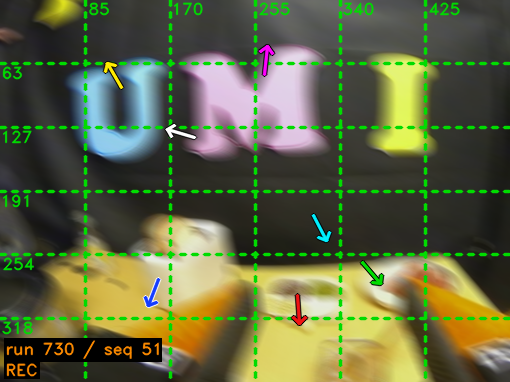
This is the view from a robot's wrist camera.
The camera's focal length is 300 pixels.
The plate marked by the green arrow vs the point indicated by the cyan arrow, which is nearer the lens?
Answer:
That would be the plate marked by the green arrow.
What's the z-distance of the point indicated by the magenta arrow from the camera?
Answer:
The point indicated by the magenta arrow sits about 27.5 inches away.
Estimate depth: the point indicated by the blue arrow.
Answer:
About 23.5 inches from the camera.
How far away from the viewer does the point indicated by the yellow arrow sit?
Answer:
Maybe 28.8 inches.
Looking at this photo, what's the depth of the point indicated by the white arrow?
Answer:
30.8 inches.
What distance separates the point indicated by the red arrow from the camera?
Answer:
Approximately 19.4 inches.
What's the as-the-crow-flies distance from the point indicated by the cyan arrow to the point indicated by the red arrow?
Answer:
15.0 inches
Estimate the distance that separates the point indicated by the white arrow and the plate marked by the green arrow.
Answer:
Just about 27.8 inches.
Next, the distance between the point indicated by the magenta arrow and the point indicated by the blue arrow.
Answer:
About 31.1 inches.
